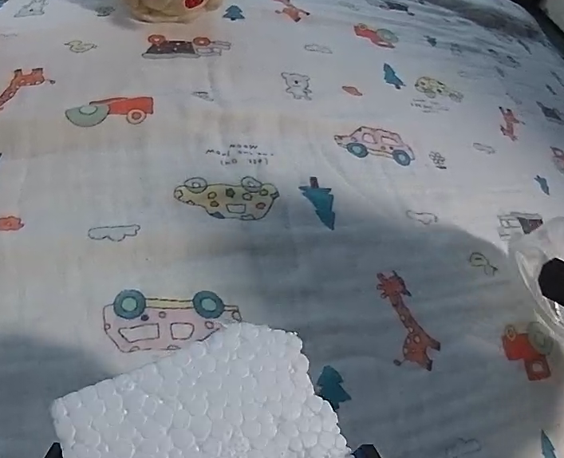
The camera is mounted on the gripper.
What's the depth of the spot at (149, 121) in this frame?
0.251 m

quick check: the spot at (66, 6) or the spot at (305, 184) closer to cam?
the spot at (305, 184)

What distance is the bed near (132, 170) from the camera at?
0.227 m

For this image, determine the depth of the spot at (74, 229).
0.198 m

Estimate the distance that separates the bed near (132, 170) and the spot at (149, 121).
0.038 m

